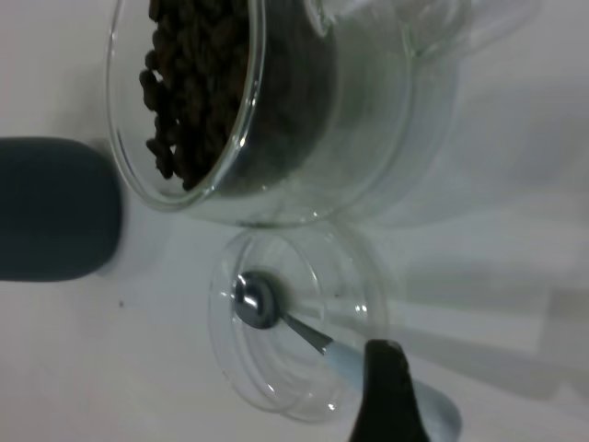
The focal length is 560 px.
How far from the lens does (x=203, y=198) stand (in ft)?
0.539

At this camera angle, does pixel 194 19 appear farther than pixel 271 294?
No

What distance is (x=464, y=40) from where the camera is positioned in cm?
18.6

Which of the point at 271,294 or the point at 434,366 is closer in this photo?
the point at 434,366

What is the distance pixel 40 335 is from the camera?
48.0cm

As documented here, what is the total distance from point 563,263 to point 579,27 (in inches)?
2.66

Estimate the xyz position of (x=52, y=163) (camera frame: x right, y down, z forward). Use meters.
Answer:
(-0.143, -0.038, 0.341)

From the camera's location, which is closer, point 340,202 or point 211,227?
point 340,202

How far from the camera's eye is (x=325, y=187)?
0.230 metres

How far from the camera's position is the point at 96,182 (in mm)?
354

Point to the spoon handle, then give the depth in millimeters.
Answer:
(345, 364), 178 millimeters

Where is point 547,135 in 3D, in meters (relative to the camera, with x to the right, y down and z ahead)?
(0.076, -0.027, 0.167)

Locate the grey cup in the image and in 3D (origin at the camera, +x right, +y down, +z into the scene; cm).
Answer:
[55,207], at (-13.8, -1.1, 33.3)

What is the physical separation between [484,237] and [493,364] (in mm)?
41

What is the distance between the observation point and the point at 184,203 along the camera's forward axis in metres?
0.171

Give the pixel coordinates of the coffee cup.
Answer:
[238,101]

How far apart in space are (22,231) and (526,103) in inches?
10.73

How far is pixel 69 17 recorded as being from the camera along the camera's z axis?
0.417 m

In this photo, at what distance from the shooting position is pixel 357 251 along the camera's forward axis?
0.722 feet

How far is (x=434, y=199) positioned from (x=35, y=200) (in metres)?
0.236
